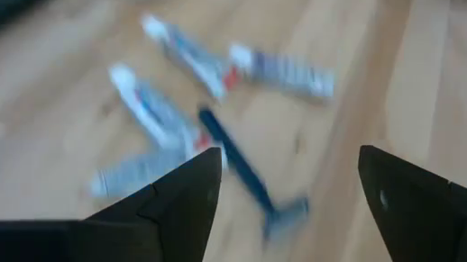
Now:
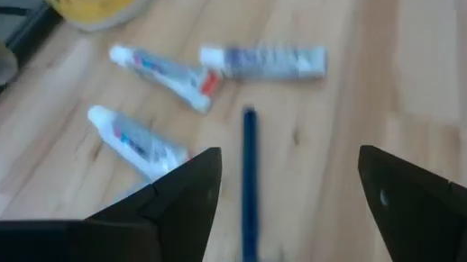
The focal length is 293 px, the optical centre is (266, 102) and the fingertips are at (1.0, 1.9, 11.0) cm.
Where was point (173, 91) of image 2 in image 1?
[195, 74]
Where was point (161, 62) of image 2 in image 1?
[193, 45]
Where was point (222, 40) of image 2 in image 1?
[247, 43]
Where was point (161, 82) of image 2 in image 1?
[188, 63]
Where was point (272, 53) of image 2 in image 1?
[293, 68]
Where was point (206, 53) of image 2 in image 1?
[237, 50]
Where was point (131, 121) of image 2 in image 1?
[151, 89]
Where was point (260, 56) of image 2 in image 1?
[283, 67]
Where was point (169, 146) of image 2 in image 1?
[183, 122]
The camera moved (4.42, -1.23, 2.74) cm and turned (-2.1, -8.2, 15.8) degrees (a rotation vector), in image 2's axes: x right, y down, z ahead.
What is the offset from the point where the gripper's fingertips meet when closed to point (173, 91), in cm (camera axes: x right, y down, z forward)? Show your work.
Match in image 1: (195, 74)
Lens distortion: small
With the camera's turn undone = (195, 74) rotated by (2.1, 8.2, -15.8) degrees = (231, 78)
Parallax in x = 231 - 173 = 58 px
Pixels from centre = 231 - 266 = -35 px
Depth = (focal length * move right - pixels from centre * move ahead) / parallax = (293 * 4.42 - (-35) * 2.74) / 58 = (1295.06 - (-95.9)) / 58 = 1390.96 / 58 = 24.0 cm
Right of the camera = (x - centre x) * depth / focal length = (173 - 266) * 24.0 / 293 = -7.6 cm
Down from the camera = (y - centre y) * depth / focal length = (91 - 102) * 24.0 / 293 = -0.9 cm
From the fingertips = (right, down, depth) - fingertips = (-7.6, -0.9, 24.0) - (1.0, 1.9, 11.0) = (-8.6, -2.8, 13.0) cm
Would closing now pinch that exact spot? no
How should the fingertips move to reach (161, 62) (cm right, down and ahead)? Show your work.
Match in image 1: (193, 45)
Lens distortion: small
With the camera's turn undone = (193, 45) rotated by (2.1, 8.2, -15.8) degrees = (222, 52)
Parallax in x = 222 - 161 = 61 px
Pixels from centre = 222 - 266 = -44 px
Depth = (focal length * move right - pixels from centre * move ahead) / parallax = (293 * 4.42 - (-44) * 2.74) / 61 = (1295.06 - (-120.56)) / 61 = 1415.62 / 61 = 23.2 cm
Right of the camera = (x - centre x) * depth / focal length = (161 - 266) * 23.2 / 293 = -8.3 cm
Down from the camera = (y - centre y) * depth / focal length = (62 - 102) * 23.2 / 293 = -3.2 cm
From the fingertips = (right, down, depth) - fingertips = (-8.3, -3.2, 23.2) - (1.0, 1.9, 11.0) = (-9.3, -5.1, 12.2) cm
Would closing now pinch that exact spot? no
